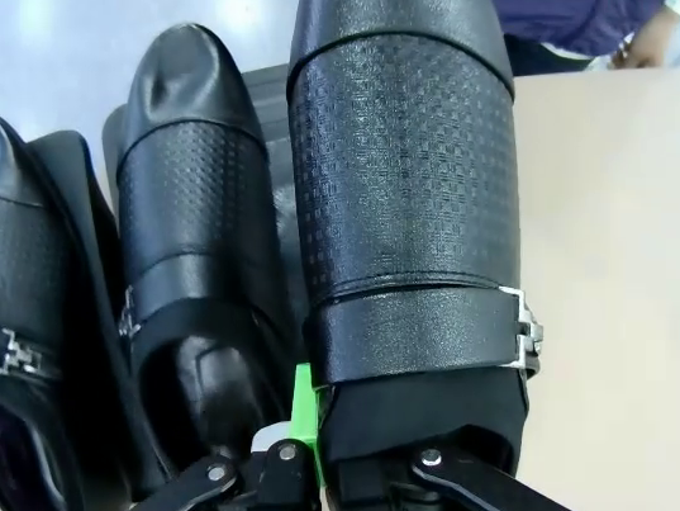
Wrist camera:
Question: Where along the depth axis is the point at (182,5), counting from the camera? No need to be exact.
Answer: 145 cm.

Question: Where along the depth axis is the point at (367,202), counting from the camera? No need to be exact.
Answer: 11 cm.

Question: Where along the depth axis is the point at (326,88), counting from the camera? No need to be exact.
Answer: 12 cm.

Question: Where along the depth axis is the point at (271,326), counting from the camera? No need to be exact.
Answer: 19 cm.

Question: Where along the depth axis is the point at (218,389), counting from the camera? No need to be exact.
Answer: 18 cm.

